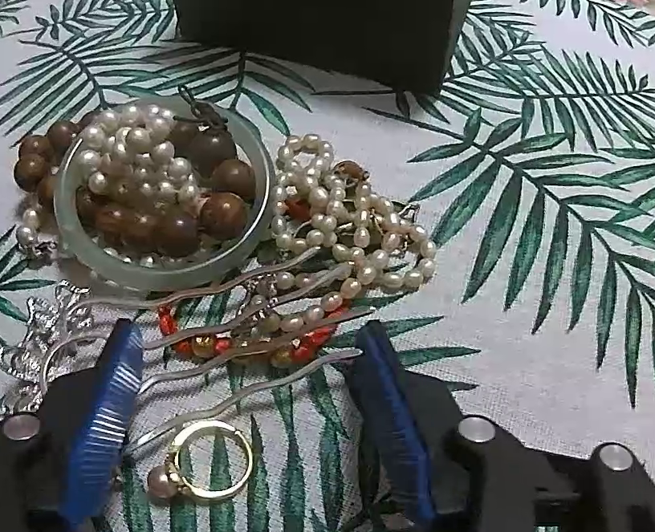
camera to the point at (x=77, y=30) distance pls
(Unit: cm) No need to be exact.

Somewhere near 23 cm.

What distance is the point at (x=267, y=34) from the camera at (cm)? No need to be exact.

The camera is 20 cm from the point at (x=267, y=34).

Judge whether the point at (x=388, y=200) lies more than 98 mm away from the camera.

yes

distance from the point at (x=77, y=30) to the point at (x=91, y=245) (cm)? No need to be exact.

About 17 cm.

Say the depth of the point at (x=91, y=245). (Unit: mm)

Its depth is about 132 mm.

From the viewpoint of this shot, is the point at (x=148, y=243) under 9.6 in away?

yes

